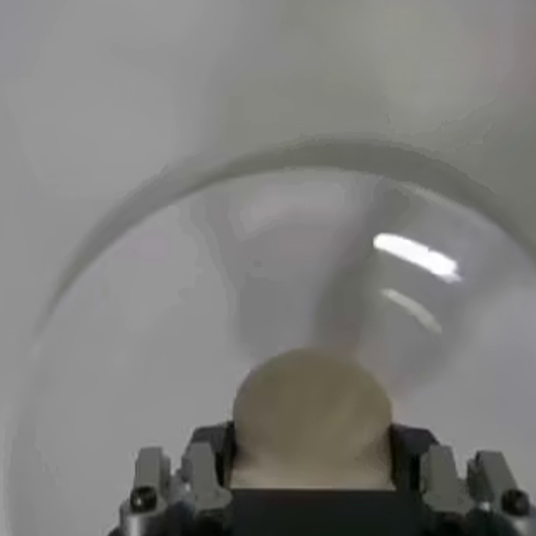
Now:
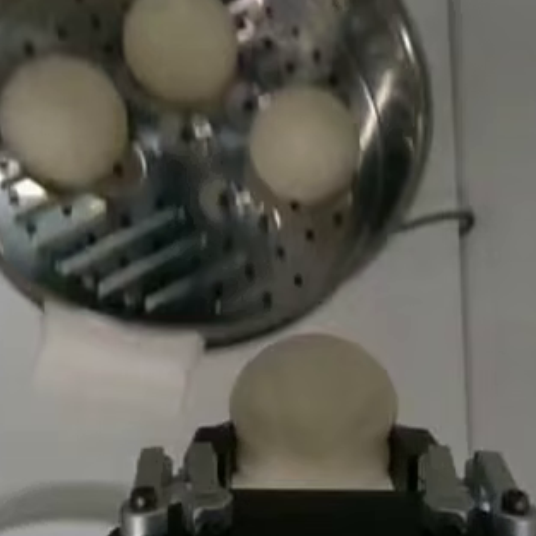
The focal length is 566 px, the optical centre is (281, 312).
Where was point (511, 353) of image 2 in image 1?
out of view
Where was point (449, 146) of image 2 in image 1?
out of view
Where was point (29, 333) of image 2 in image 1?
out of view
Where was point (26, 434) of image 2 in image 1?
[362, 98]
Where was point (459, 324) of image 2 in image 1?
out of view
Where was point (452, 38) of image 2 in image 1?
out of view
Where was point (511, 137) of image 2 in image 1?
out of view
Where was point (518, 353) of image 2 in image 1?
out of view
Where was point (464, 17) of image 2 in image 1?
out of view
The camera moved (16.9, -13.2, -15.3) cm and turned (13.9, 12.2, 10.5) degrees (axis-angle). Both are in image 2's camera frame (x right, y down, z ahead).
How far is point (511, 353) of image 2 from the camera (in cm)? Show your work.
Match in image 1: out of view, so can't triangulate
Estimated depth: about 51.6 cm
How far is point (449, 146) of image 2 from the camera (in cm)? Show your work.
Match in image 1: out of view, so can't triangulate
Estimated depth: about 58.5 cm
